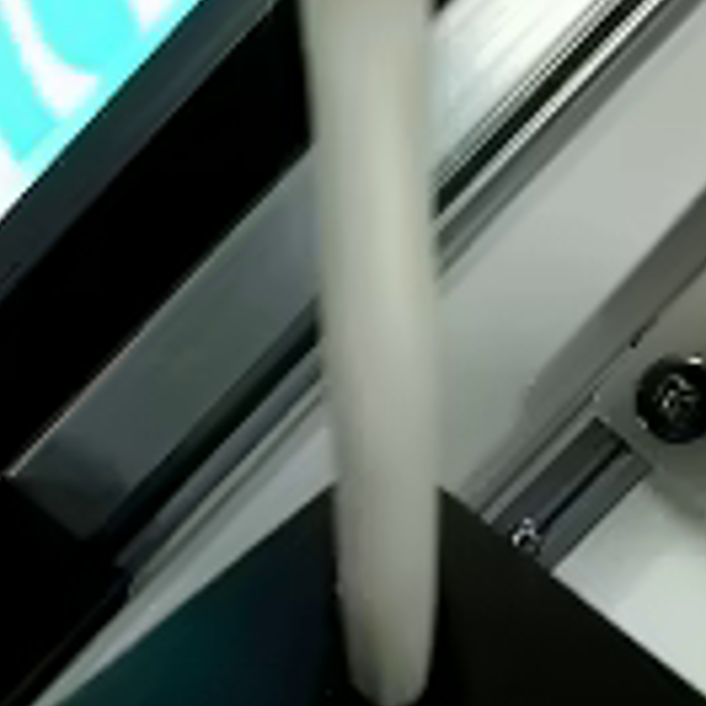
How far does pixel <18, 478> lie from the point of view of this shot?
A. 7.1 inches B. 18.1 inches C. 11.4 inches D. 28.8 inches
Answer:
C.
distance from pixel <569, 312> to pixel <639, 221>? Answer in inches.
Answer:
1.0 inches.
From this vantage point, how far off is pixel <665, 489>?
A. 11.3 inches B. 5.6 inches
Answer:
A.
